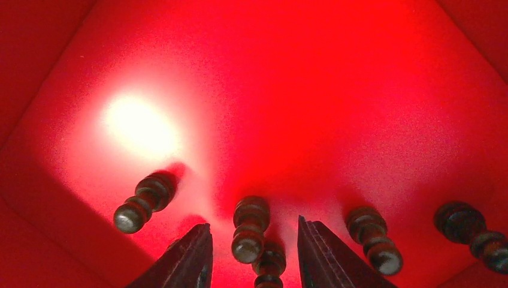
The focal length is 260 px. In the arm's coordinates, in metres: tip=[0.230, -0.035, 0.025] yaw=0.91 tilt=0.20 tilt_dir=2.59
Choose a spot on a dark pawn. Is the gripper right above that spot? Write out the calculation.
Dark pawn: at (156, 188)
Going straight down, the gripper lands at: (260, 237)
Offset right in the picture ≈ -0.042 m
Offset up in the picture ≈ 0.015 m
Picture right, in the arm's axes = (cos(yaw), sin(yaw)) = (cos(0.91), sin(0.91)) = (0.614, 0.790)
Picture up, in the arm's axes = (-sin(yaw), cos(yaw)) = (-0.790, 0.614)
Move = offset right · picture right + offset up · picture up = -0.042 · (0.614, 0.790) + 0.015 · (-0.790, 0.614) = (-0.038, -0.024) m
Target = tip + move = (0.230, -0.035) + (-0.038, -0.024) = (0.192, -0.059) m
Distance to move = √((-0.038)² + (-0.024)²) = 0.045 m
Lined up (within 0.02 m)? 0.045 ≥ 0.02, so no
